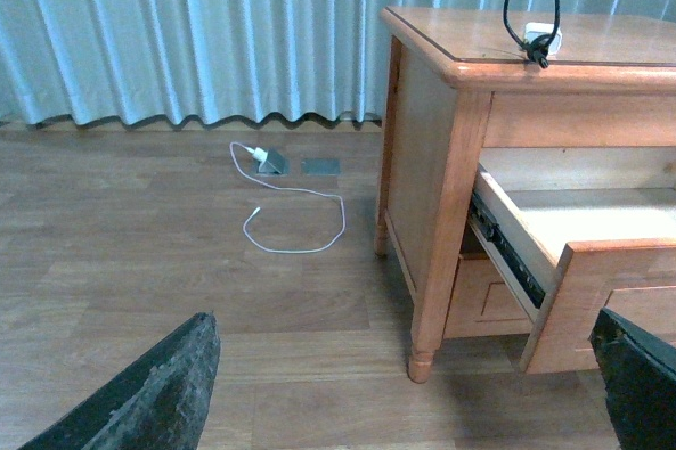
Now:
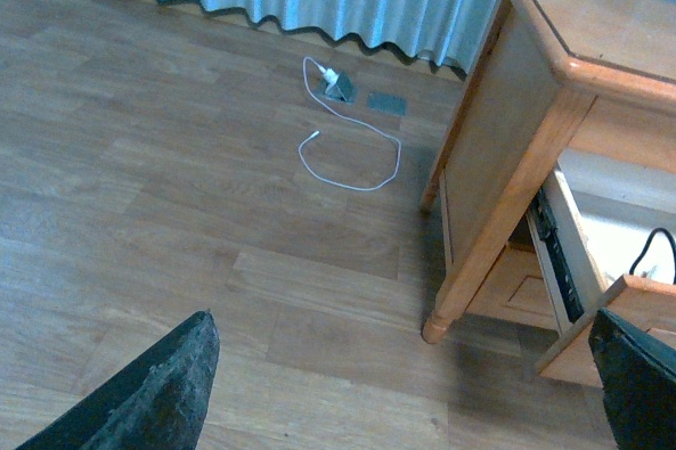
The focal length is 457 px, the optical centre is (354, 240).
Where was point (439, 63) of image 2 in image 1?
[360, 119]
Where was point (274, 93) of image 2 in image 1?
[208, 183]
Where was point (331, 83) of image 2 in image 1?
[262, 161]
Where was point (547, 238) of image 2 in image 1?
[493, 237]
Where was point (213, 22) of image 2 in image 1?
[136, 133]
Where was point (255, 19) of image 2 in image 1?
[177, 122]
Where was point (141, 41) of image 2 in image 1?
[66, 166]
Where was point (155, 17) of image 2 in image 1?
[77, 142]
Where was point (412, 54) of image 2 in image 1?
[333, 117]
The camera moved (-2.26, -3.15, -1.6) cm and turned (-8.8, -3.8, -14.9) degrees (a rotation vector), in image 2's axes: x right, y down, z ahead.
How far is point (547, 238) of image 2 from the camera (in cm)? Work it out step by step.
Same point in image 1: (493, 237)
Lens distortion: small
Without the rotation = (493, 237) rotated by (8.8, 3.8, 14.9) degrees = (533, 207)
Parallax in y = 207 − 238 = -31 px
Pixels from centre = 207 − 240 = -33 px
Depth = (focal length × move down − pixels from centre × move ahead) ÷ parallax = (457 × (-3.15) − (-33) × (-1.6)) ÷ (-31) = (-1439.55 − 52.8) ÷ (-31) = -1492.35 ÷ (-31) = 48.1 cm
